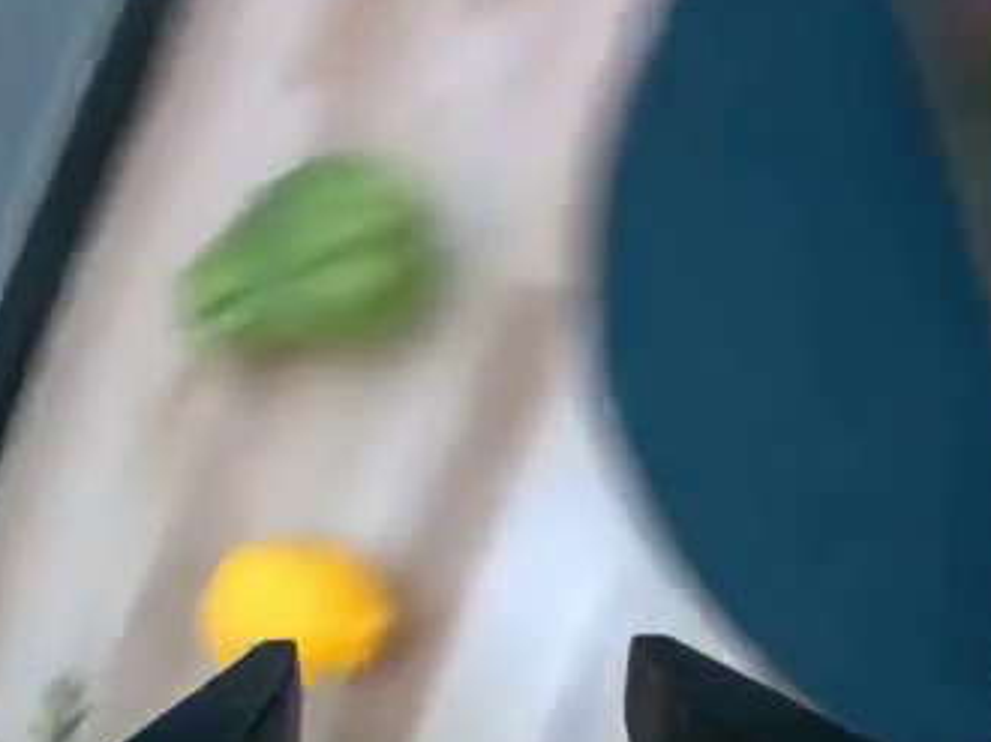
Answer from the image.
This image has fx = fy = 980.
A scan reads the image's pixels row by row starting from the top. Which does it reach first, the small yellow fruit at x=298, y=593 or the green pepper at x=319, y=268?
The green pepper
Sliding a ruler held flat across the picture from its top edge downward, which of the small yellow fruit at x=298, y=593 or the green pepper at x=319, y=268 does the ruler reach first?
The green pepper
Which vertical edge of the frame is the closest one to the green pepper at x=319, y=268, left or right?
Left
